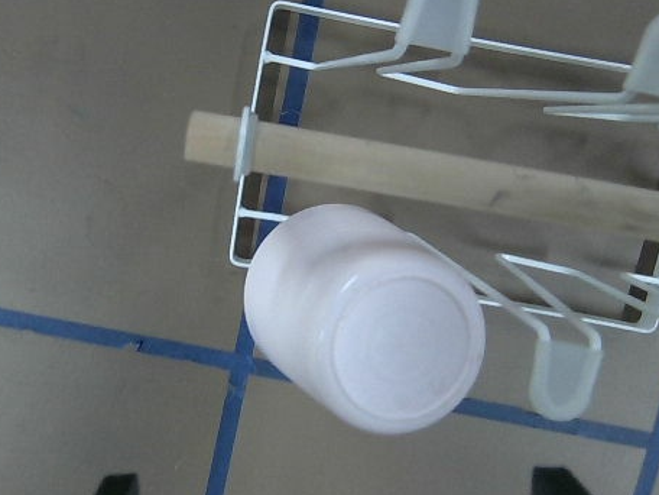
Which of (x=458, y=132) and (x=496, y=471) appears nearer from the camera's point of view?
(x=458, y=132)

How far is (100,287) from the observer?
0.35m

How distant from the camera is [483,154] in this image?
0.36 metres

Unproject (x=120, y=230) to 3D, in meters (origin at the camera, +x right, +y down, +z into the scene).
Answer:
(-0.111, -0.009, 0.350)

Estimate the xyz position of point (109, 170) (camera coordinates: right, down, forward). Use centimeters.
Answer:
(-11.5, -4.0, 34.4)

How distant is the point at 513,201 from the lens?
7.22 inches

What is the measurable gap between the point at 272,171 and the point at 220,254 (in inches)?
7.22

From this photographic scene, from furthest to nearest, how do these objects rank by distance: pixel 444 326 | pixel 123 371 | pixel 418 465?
pixel 418 465 → pixel 123 371 → pixel 444 326

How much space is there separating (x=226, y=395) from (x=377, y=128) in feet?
0.55

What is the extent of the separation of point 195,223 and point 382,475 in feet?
0.58

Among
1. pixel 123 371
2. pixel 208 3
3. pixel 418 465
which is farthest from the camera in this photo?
pixel 418 465

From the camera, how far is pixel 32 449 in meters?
0.36

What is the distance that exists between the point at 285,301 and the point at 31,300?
19.3 cm

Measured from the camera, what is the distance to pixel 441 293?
0.21 m

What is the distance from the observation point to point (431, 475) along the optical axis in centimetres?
38.7

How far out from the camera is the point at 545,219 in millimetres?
188

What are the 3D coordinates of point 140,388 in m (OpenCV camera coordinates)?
(-0.104, 0.078, 0.364)

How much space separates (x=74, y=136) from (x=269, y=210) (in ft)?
0.35

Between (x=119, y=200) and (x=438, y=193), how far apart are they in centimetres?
21.6

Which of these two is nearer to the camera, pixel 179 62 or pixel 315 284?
pixel 315 284

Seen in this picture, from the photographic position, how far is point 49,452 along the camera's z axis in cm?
36.6

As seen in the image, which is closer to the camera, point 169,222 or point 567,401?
point 567,401

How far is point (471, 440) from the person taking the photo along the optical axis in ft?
1.26
